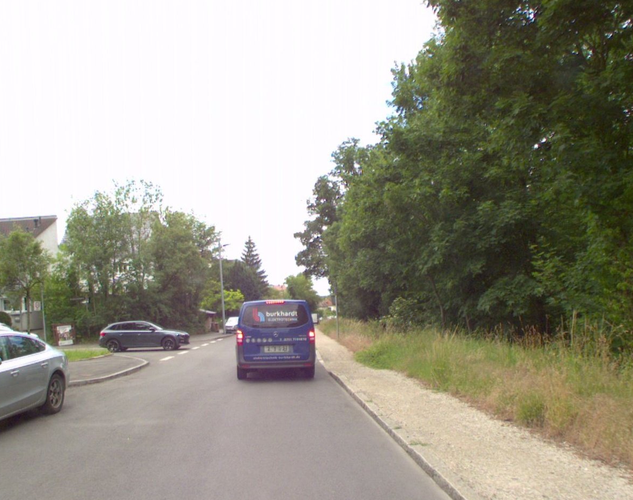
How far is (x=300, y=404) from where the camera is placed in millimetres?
8422

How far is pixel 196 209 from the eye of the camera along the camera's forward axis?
43.6m

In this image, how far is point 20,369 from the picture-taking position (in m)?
6.68

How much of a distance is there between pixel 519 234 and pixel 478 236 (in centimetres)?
126

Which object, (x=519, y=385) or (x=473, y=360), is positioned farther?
(x=473, y=360)

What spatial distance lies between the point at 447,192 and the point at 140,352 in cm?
1440

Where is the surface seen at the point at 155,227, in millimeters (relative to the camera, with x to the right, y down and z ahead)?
(-12770, -1704, 39711)

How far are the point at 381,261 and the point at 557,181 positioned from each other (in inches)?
465

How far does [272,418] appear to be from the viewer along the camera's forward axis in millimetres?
7212

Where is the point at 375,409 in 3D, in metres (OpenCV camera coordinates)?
(0.80, 2.26, 7.36)

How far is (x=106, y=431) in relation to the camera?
251 inches

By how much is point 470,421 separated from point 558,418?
1.09m

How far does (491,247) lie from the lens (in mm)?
17853

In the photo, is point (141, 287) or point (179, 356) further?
point (141, 287)

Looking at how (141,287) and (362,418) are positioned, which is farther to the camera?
(141,287)

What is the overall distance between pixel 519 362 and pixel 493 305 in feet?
27.4

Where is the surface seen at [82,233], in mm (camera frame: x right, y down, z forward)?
(-15824, -1105, 33593)

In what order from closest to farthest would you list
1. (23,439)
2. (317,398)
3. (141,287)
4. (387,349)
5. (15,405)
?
(23,439) → (15,405) → (317,398) → (387,349) → (141,287)

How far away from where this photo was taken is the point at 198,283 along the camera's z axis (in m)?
37.6

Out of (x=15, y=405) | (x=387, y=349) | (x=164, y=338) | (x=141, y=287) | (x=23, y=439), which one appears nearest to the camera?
(x=23, y=439)

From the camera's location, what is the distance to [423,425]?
6.36 metres

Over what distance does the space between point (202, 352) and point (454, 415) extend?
1607 cm

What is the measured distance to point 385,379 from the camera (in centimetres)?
1087
